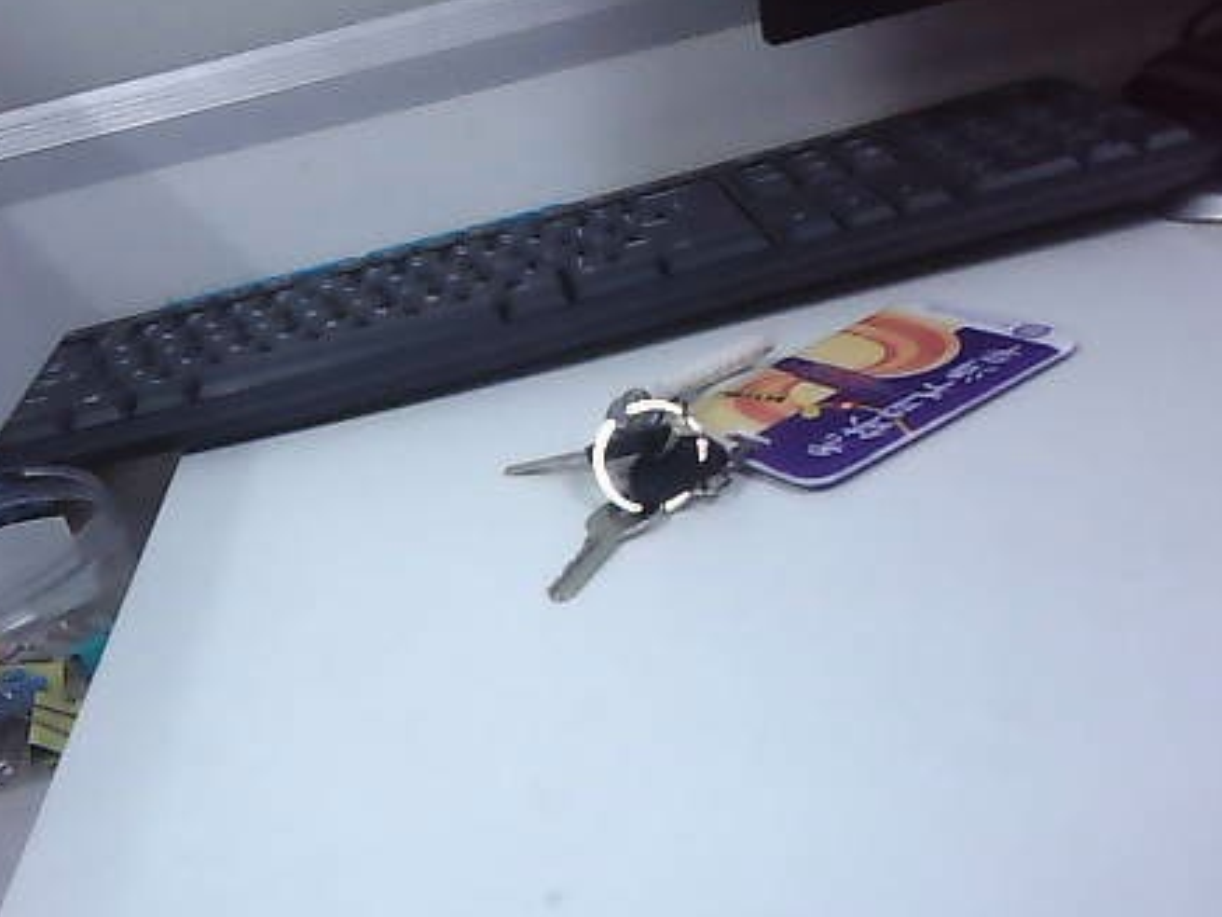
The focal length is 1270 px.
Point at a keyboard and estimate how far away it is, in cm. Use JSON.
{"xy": [501, 297], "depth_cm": 45.7}
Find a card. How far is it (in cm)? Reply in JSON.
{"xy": [837, 406], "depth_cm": 37.0}
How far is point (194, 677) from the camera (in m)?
0.335
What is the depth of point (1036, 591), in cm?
28.6
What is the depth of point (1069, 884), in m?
0.217
